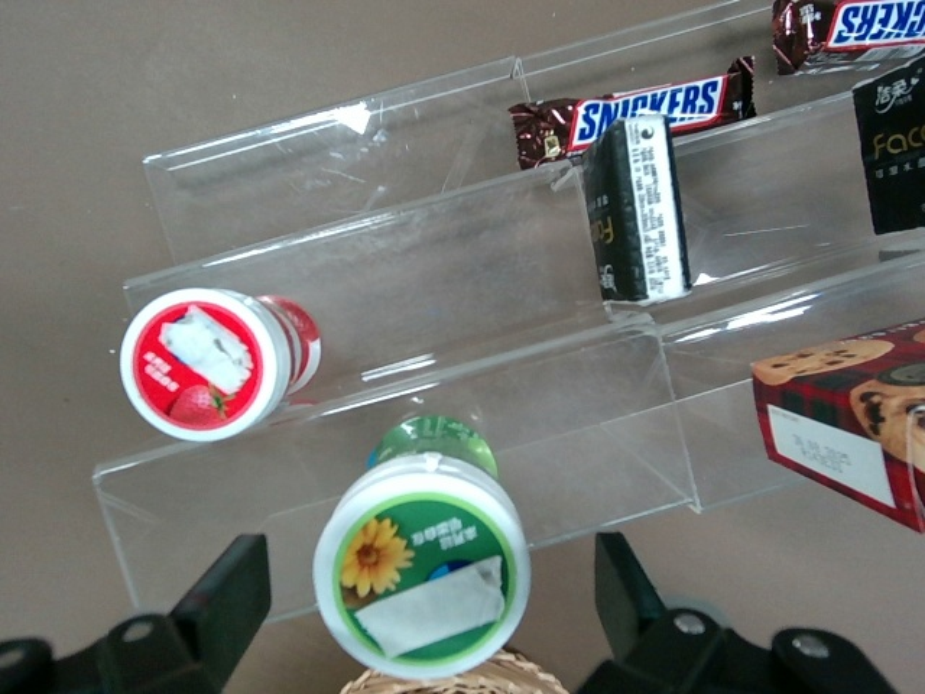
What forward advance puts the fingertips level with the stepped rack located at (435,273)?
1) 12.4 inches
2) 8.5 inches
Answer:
2
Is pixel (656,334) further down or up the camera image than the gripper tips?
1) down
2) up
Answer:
2
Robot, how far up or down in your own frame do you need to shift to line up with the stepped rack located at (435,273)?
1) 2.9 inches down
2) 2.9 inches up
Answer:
2
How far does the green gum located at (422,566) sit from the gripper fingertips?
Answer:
0.7 inches
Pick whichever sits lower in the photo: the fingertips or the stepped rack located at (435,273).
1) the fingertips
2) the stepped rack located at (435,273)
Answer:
1
